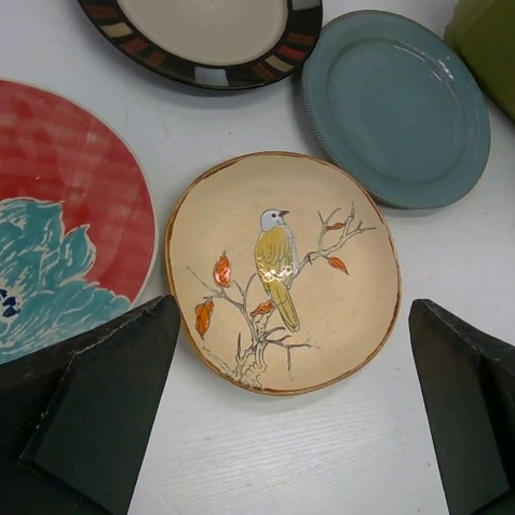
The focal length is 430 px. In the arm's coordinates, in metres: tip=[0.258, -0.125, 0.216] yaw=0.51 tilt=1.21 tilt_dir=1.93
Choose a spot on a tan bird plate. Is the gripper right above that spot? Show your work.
Tan bird plate: pixel (283, 272)
Going straight down, the gripper lands at: (208, 348)
Error right in the picture: about 0.058 m
Error up in the picture: about 0.065 m
Picture right, in the arm's axes = (cos(yaw), sin(yaw)) = (cos(0.51), sin(0.51)) = (0.873, 0.488)
Picture up, in the arm's axes = (-sin(yaw), cos(yaw)) = (-0.488, 0.873)
Move = error right * picture right + error up * picture up = 0.058 * (0.873, 0.488) + 0.065 * (-0.488, 0.873) = (0.019, 0.085) m
Goal = tip + move = (0.258, -0.125) + (0.019, 0.085) = (0.277, -0.040) m
Distance to move = sqrt(0.019^2 + 0.085^2) = 0.087 m
Lined up (within 0.02 m)? 0.087 >= 0.02, so no
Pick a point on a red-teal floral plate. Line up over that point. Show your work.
Red-teal floral plate: pixel (45, 213)
Going straight down, the gripper lands at: (208, 348)
Error right in the picture: about -0.120 m
Error up in the picture: about 0.090 m
Picture right, in the arm's axes = (cos(yaw), sin(yaw)) = (cos(0.51), sin(0.51)) = (0.873, 0.488)
Picture up, in the arm's axes = (-sin(yaw), cos(yaw)) = (-0.488, 0.873)
Move = error right * picture right + error up * picture up = -0.120 * (0.873, 0.488) + 0.090 * (-0.488, 0.873) = (-0.149, 0.020) m
Goal = tip + move = (0.258, -0.125) + (-0.149, 0.020) = (0.109, -0.105) m
Distance to move = sqrt((-0.149)^2 + 0.020^2) = 0.150 m
Lined up to begin with (within 0.02 m)? 0.150 >= 0.02, so no
